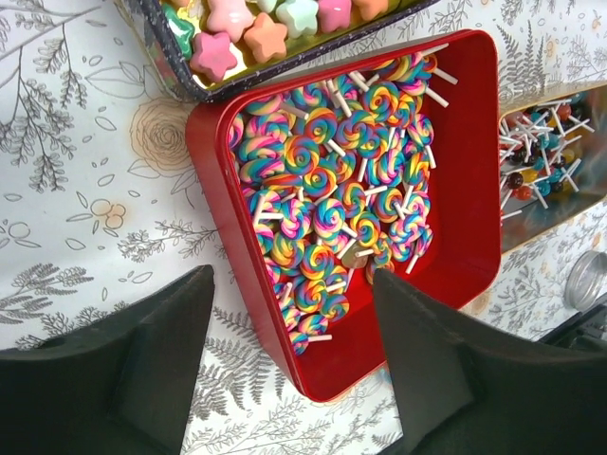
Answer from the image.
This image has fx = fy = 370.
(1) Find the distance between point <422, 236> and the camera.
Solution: Approx. 29 cm.
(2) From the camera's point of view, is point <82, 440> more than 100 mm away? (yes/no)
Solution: No.
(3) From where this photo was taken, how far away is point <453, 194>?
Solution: Approx. 29 cm.
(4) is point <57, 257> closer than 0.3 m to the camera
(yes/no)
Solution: Yes.
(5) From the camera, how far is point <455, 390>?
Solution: Approx. 7 cm.
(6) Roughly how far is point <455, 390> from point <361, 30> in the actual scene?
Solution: Approx. 17 cm.
